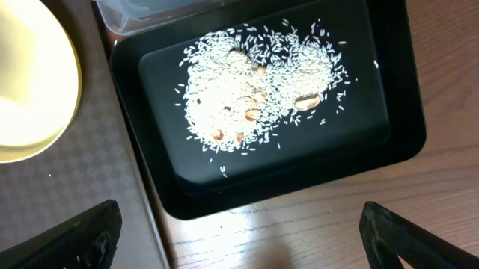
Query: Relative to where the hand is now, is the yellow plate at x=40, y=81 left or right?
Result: left
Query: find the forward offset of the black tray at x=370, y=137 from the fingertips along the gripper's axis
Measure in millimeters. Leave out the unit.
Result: 176
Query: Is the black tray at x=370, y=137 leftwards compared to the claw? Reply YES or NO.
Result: NO
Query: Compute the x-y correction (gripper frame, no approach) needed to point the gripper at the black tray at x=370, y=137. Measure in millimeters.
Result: right: 149, then down: 46
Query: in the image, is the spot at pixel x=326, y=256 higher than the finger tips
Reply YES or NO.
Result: NO
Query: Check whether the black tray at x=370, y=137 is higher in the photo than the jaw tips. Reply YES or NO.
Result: YES
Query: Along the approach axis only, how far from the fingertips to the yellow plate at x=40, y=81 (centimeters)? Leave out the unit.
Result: 18.6
